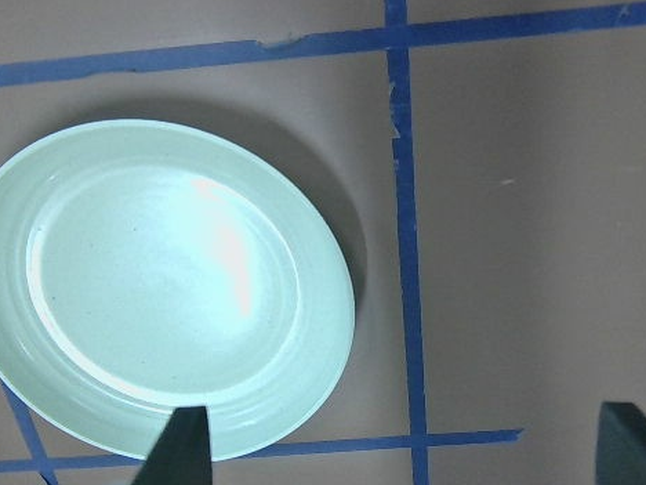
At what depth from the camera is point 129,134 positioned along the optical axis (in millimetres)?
295

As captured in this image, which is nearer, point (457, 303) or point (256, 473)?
point (457, 303)

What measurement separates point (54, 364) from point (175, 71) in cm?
17.6

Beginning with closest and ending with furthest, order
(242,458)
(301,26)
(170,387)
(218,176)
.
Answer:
(301,26)
(218,176)
(170,387)
(242,458)

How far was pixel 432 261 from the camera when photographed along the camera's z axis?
33.4 cm

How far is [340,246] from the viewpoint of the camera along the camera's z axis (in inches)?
13.12

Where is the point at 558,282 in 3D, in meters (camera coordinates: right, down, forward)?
(0.124, 0.021, 0.335)

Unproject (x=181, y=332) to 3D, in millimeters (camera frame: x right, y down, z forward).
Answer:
(-77, 49, 354)

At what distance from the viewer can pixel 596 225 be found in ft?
1.050

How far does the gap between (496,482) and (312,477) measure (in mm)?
116

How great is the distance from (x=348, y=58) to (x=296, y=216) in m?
0.076

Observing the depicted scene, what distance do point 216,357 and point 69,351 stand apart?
80 millimetres

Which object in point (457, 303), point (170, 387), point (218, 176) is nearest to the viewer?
point (218, 176)

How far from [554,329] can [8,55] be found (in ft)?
0.995

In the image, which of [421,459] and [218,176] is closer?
[218,176]

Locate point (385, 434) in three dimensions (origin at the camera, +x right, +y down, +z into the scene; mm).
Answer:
(38, 116, 385)

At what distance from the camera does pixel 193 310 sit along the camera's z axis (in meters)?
0.348

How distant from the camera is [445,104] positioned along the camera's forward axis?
29.9 cm

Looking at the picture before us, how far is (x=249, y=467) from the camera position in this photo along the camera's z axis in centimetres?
40.3

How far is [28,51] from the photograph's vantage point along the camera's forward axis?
0.301 m

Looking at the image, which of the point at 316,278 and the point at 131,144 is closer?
the point at 131,144

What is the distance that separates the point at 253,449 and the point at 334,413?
2.05 inches

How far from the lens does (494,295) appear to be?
340mm
